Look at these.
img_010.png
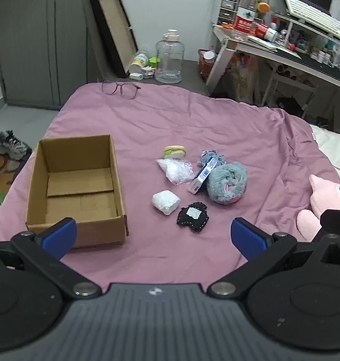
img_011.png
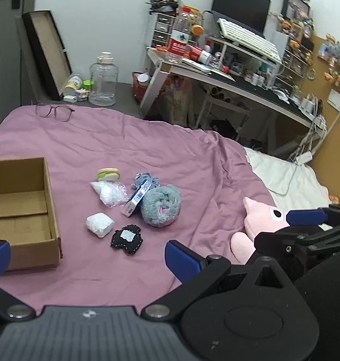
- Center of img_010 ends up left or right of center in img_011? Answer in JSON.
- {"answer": "left"}
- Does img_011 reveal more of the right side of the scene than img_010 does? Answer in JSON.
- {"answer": "yes"}
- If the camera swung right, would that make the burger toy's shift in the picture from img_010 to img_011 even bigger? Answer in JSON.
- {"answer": "yes"}
